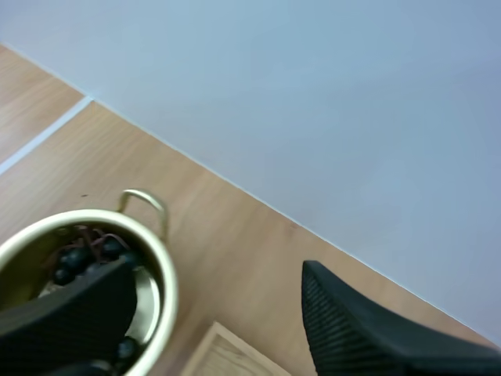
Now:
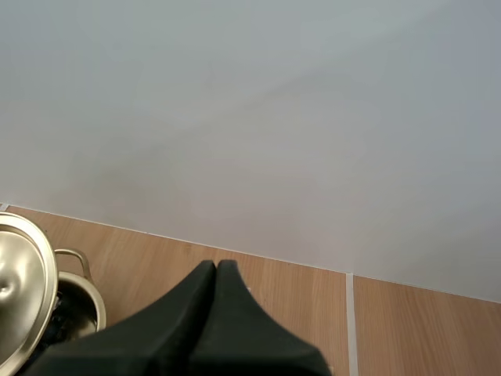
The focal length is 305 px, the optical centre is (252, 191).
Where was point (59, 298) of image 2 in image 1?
[121, 254]
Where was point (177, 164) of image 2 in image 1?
[348, 125]
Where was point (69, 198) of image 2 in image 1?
[161, 115]
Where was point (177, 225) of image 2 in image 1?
[289, 199]
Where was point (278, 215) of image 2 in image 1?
[467, 252]
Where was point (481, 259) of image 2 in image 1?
out of view
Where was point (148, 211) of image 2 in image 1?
[259, 169]
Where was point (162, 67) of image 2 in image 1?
out of view
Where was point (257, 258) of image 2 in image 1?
[379, 276]
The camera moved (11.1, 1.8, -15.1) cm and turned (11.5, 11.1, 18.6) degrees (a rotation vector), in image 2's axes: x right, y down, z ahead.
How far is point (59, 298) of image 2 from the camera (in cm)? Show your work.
Match in image 1: (121, 254)
Lens distortion: small
With the camera's turn undone = (121, 254) rotated by (-11.5, -11.1, -18.6) degrees = (74, 390)
Disparity in y = 390 - 298 = 92 px
Pixels from centre = 390 - 191 = 199 px
Depth = (focal length · move down - pixels from centre · move ahead) / disparity = (305 · 1.8 - 199 · (-15.1)) / 92 = (549 - (-3004.9)) / 92 = 3553.9 / 92 = 38.6 cm
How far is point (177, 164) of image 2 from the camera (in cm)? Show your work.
Match in image 1: (348, 125)
Lens distortion: small
With the camera's turn undone = (348, 125) rotated by (-11.5, -11.1, -18.6) degrees = (270, 171)
Disparity in x = 270 - 177 = 93 px
Pixels from centre = 270 - 252 = 18 px
Depth = (focal length · move right - pixels from centre · move ahead) / disparity = (305 · 11.1 - 18 · (-15.1)) / 93 = (3385.5 - (-271.8)) / 93 = 3657.3 / 93 = 39.3 cm
